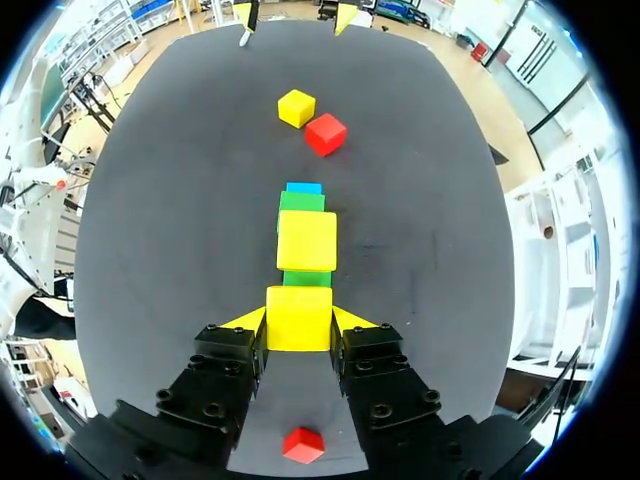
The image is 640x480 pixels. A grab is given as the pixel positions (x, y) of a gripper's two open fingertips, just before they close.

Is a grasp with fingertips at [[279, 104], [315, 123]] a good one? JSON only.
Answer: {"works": true}

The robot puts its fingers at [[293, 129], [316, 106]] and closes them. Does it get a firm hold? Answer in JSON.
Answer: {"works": true}

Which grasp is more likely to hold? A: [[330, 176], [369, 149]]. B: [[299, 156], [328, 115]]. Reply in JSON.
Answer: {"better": "B", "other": "misses"}

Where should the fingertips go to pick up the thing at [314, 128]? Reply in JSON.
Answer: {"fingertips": [[296, 147], [350, 133]]}

